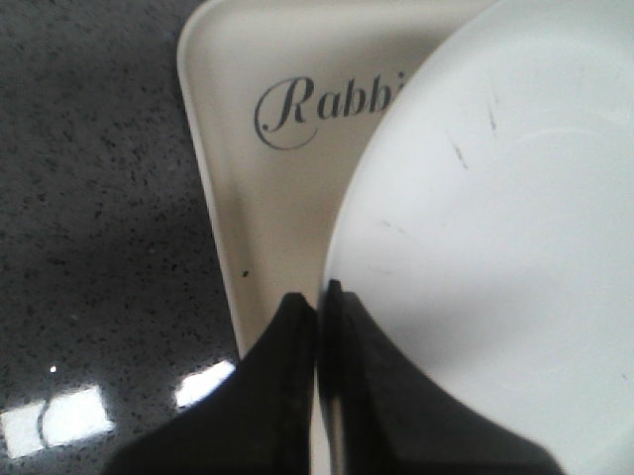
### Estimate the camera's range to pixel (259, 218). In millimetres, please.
201

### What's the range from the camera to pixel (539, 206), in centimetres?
15.4

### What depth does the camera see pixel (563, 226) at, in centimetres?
15.9

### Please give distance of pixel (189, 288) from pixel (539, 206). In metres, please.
0.131

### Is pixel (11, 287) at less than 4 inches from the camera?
no

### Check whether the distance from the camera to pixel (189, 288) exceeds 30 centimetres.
no

